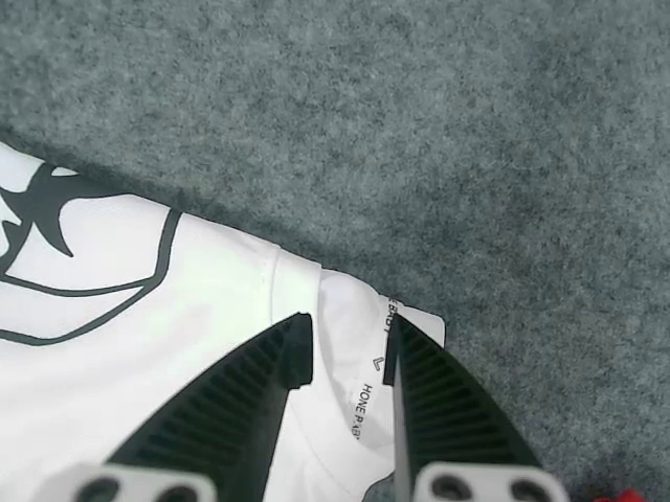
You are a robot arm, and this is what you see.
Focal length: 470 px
the camera and pixel (201, 392) less than 5 cm apart? Return JSON.
Answer: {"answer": false}
From where this photo was taken, how far away is the neck label near (369, 392)? Measure in cm. Return JSON.
Answer: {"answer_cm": 18.6}
From the camera, how far is pixel (468, 451)? Measure in cm. Return JSON.
Answer: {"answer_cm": 8.4}
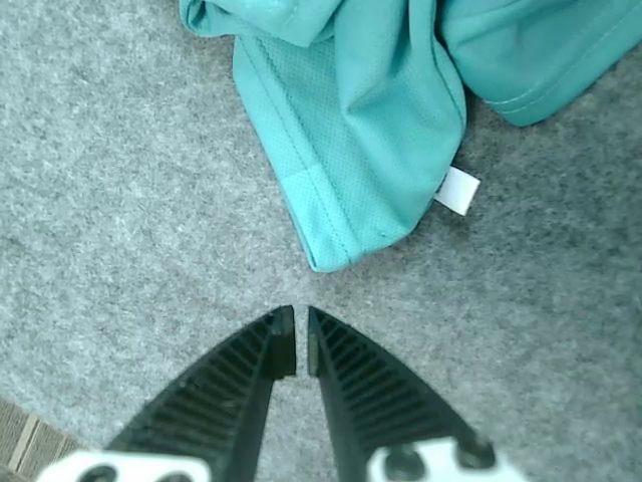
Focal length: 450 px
the camera and the small white label near (457, 191) less than 30 cm apart? Return JSON.
Answer: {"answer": true}
From where this photo was taken, how far away is pixel (65, 238)? Measure in cm. Return JSON.
Answer: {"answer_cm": 20.3}
From the camera, how far is pixel (413, 184)? Measure in cm. Return JSON.
Answer: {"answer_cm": 16.1}
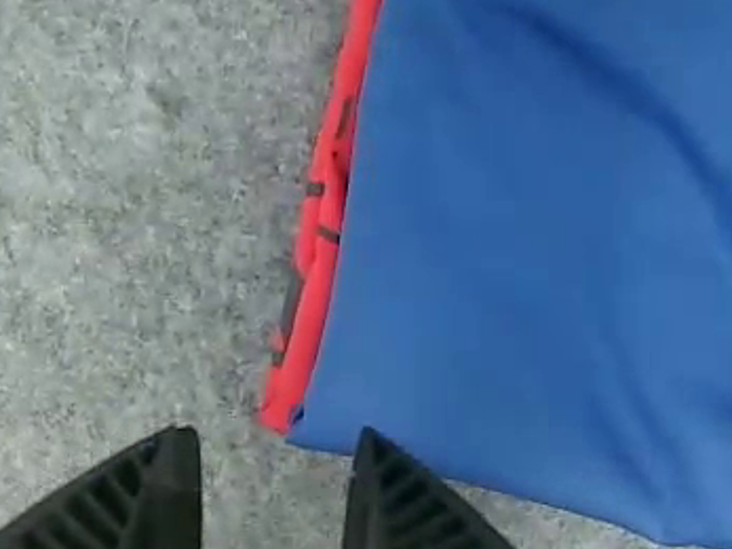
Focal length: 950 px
the camera and the folded blue shirt near (627, 153) less than 48 cm apart? Return JSON.
Answer: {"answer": true}
From where this photo was taken, how far away is pixel (174, 522)? Measure in cm. Return JSON.
Answer: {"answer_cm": 12.1}
From the camera, how far is pixel (391, 191)? Measure in cm. Return JSON.
Answer: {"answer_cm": 23.3}
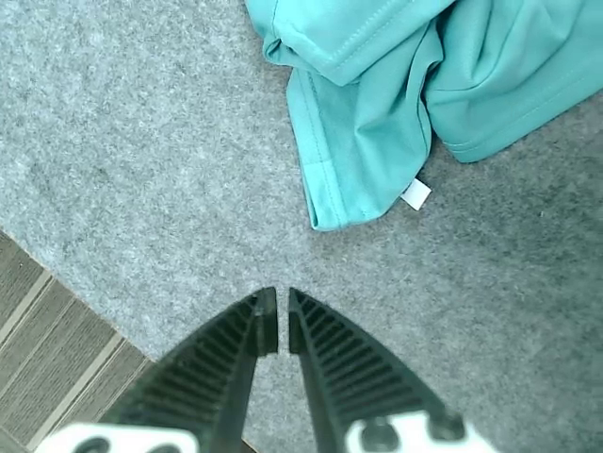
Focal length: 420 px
the camera and pixel (471, 67) less than 9 cm apart? Return JSON.
Answer: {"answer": false}
From where this photo was taken, how far away is the teal shirt near (377, 84)? Measure in cm. Return JSON.
Answer: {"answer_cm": 21.5}
From the camera, how far is pixel (199, 151)? Measure in cm. Return JSON.
Answer: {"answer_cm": 26.3}
